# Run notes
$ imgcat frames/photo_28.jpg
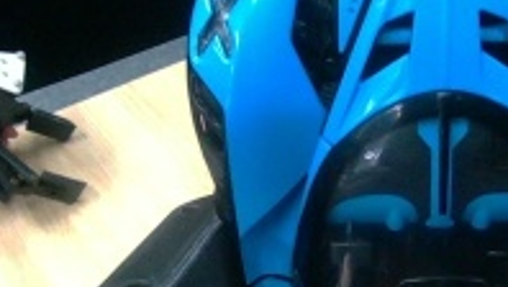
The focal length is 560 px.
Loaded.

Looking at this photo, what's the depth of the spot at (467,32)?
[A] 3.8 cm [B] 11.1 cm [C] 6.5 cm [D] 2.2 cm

C

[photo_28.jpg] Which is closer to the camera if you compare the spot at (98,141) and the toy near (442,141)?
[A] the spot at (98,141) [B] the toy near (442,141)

B

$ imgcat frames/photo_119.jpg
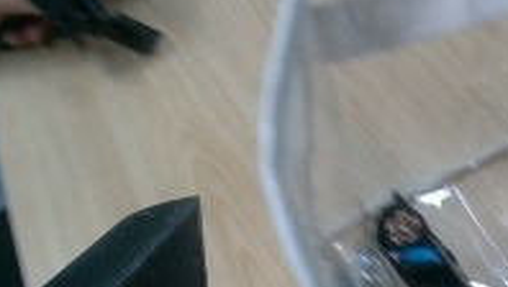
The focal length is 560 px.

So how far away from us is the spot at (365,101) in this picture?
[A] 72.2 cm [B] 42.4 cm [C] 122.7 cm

B

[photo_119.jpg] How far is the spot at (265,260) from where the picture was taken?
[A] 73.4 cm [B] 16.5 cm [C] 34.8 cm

C

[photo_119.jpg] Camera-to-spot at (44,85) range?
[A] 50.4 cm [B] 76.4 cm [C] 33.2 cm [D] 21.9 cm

A

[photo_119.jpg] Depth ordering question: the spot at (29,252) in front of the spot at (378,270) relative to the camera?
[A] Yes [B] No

B

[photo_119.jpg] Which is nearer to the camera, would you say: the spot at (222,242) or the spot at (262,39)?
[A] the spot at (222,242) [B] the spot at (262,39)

A

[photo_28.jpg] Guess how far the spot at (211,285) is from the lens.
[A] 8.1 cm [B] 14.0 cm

A

